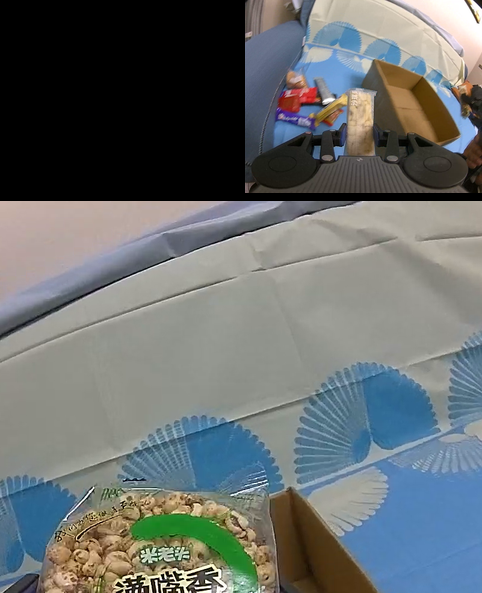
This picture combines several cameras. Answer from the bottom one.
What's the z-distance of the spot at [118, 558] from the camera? 10.9 cm
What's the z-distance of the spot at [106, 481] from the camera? 66.8 cm
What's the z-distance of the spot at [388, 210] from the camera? 78.1 cm
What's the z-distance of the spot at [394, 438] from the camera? 72.4 cm
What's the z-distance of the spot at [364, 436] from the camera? 72.0 cm
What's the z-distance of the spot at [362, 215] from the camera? 77.3 cm
